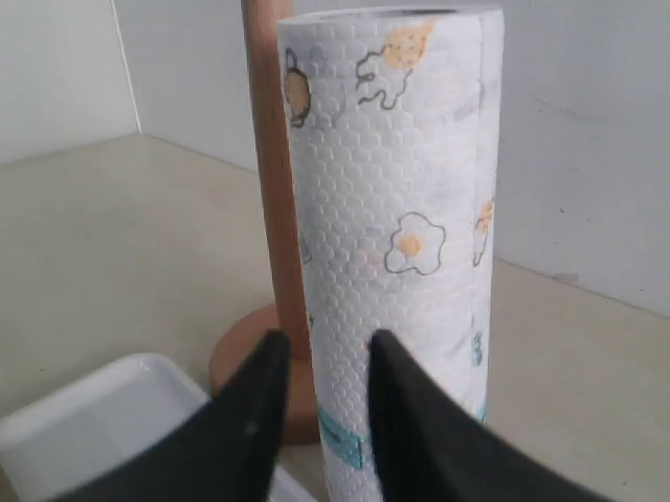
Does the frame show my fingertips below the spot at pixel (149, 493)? no
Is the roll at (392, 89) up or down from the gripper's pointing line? up
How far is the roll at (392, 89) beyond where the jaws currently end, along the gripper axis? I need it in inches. 2.2 in
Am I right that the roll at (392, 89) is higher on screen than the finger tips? yes
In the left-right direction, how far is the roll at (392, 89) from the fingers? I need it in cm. 1.9 cm to the right
